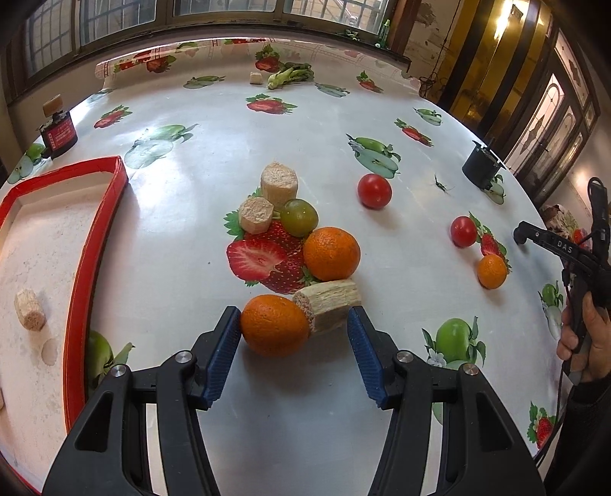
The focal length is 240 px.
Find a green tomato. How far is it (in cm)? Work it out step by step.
Position in the image: (299, 216)
Edges: (283, 227), (314, 208)
Apparent size = sqrt((314 - 283)**2 + (227 - 208)**2) = 36 px
Physical size ~ 2.5 cm
Distance from the camera = focal length * physical size / apparent size = 240 * 2.5 / 36 = 16.7 cm
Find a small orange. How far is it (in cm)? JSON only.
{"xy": [492, 271], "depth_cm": 16.4}
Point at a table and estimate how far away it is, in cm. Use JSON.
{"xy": [382, 244], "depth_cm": 18.3}
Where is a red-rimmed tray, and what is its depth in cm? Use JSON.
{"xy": [115, 179], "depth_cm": 14.1}
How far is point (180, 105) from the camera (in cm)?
27.9
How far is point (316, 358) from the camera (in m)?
0.126
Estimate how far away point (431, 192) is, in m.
0.246
